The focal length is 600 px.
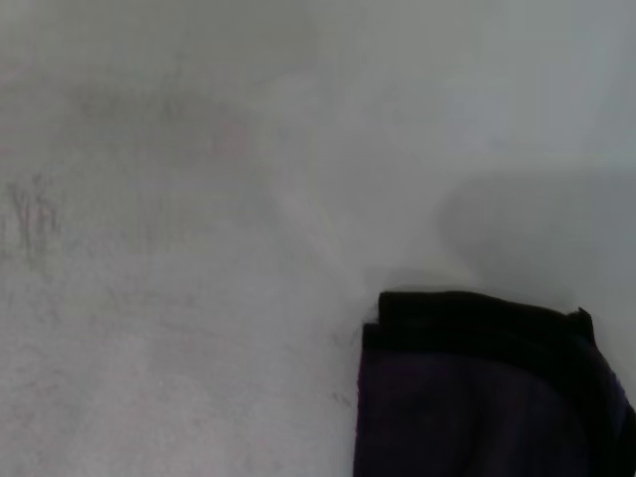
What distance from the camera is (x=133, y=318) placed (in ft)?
0.748

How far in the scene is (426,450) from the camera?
23.6 cm

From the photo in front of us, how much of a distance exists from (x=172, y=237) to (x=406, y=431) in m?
0.119

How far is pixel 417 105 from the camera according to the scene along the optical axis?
255 millimetres

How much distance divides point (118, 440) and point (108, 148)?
110mm

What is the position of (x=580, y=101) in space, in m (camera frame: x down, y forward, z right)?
(-0.061, 0.266, 0.112)

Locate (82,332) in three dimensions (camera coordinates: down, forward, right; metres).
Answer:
(0.034, 0.225, -0.089)

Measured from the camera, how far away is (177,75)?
24.2 cm

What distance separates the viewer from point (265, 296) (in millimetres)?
235

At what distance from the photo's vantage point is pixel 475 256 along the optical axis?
0.819 ft

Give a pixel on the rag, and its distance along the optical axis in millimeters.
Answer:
[486, 383], 240 millimeters

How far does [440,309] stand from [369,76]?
0.102 m

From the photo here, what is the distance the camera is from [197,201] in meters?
0.237

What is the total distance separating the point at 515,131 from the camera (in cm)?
26.0

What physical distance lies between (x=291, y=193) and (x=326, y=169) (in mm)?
18
